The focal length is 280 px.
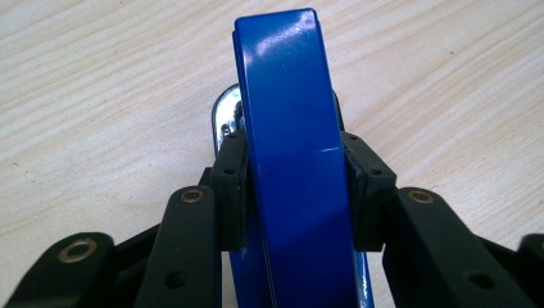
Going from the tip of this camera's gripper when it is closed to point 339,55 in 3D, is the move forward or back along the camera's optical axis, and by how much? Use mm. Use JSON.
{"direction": "forward", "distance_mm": 32}

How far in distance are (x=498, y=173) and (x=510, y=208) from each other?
0.02 m

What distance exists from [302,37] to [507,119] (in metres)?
0.13

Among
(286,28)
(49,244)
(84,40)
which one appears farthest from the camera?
(84,40)

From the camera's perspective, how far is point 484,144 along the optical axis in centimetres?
13.3

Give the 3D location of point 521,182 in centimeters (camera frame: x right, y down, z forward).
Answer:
(11.6, 1.3, 12.8)

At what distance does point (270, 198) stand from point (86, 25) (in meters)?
0.14

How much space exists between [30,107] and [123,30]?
0.06 m

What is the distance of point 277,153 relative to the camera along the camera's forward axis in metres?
0.07

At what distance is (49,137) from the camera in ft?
0.42

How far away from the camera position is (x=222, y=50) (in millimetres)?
142

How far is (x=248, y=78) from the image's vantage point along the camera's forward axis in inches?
2.80

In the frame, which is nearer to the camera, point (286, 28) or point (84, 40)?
point (286, 28)

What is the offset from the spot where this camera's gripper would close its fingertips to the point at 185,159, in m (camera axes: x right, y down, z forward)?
(-0.050, 0.001, 0.016)

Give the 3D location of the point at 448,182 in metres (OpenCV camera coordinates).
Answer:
(0.081, 0.013, 0.128)

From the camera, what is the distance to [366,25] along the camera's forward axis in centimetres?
14.8

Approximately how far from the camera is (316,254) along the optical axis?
7.6 cm

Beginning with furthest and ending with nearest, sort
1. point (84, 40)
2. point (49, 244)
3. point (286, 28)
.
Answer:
point (84, 40)
point (49, 244)
point (286, 28)

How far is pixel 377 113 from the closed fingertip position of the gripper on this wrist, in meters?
0.05

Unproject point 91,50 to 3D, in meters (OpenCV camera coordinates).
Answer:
(-0.091, -0.052, 0.140)

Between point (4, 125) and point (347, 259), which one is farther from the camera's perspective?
point (4, 125)

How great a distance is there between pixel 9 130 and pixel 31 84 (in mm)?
24

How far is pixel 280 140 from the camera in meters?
0.07

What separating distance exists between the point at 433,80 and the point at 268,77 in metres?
0.11

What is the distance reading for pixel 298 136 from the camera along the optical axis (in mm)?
75

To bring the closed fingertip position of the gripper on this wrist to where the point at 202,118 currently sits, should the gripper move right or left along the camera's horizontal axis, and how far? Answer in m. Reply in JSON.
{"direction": "left", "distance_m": 0.043}

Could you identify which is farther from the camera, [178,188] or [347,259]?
[178,188]
